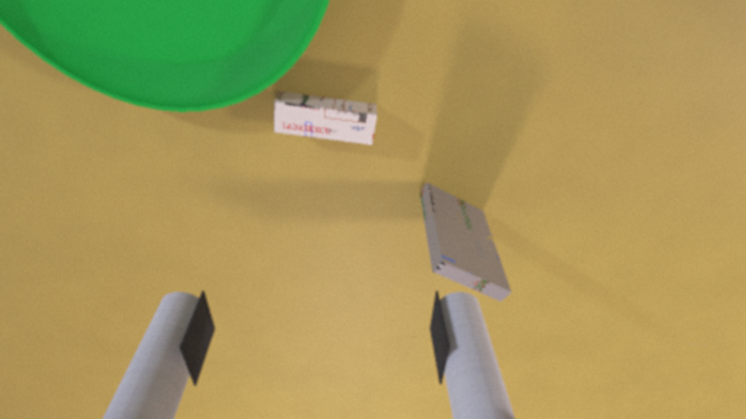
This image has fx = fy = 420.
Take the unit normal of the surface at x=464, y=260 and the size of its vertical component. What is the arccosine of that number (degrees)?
90
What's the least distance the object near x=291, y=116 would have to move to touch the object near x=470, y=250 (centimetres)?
6
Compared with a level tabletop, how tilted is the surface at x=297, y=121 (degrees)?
0
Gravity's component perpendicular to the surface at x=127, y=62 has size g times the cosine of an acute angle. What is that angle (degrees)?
22
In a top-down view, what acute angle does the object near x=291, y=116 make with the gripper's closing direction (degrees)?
7
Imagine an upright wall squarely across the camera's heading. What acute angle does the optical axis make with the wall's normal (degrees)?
53
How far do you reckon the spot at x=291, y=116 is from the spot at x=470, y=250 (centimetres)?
14
